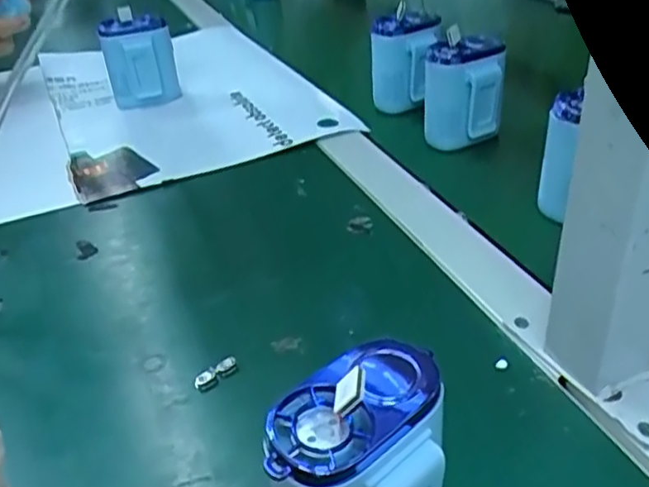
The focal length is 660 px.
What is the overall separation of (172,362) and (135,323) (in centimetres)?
4.7

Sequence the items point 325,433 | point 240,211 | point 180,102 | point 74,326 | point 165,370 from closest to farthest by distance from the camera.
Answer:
1. point 325,433
2. point 165,370
3. point 74,326
4. point 240,211
5. point 180,102

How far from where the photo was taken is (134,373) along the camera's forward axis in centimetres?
36.1

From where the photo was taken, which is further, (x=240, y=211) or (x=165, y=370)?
(x=240, y=211)

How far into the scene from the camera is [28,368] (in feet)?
1.228

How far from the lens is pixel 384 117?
62.1cm

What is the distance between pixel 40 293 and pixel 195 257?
0.332ft

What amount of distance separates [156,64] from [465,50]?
298 millimetres

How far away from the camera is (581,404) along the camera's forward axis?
1.024 feet

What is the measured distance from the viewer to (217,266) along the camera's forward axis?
0.439 metres

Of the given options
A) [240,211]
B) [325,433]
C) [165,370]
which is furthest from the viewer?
[240,211]

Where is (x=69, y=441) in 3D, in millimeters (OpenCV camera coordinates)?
(-127, 99, 326)

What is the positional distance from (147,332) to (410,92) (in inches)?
13.53

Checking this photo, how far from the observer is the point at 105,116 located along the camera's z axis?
683mm

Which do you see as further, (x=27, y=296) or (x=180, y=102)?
(x=180, y=102)

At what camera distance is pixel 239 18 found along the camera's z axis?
1.036 m

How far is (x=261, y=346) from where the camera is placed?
37.0cm

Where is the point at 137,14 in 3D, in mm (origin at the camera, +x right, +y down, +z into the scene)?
(-166, -204, 584)

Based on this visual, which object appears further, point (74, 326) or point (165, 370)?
point (74, 326)

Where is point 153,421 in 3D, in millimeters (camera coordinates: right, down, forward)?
(-85, 89, 326)

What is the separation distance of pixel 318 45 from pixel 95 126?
705mm

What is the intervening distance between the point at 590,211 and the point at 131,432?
0.239 meters

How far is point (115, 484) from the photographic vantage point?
0.978 ft
